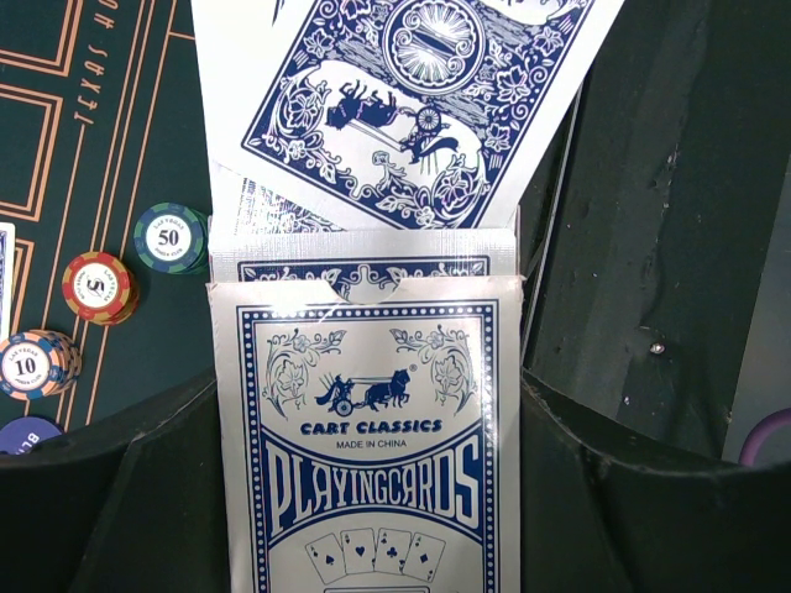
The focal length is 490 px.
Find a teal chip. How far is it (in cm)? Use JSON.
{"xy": [169, 237], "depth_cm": 27.4}
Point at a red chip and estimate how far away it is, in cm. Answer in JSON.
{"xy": [99, 285], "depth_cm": 28.2}
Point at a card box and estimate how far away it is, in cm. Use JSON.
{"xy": [368, 445], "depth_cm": 10.2}
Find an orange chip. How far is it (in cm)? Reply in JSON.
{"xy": [32, 363], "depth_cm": 28.3}
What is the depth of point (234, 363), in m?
0.102
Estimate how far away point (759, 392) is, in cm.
30.7
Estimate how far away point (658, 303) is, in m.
0.304
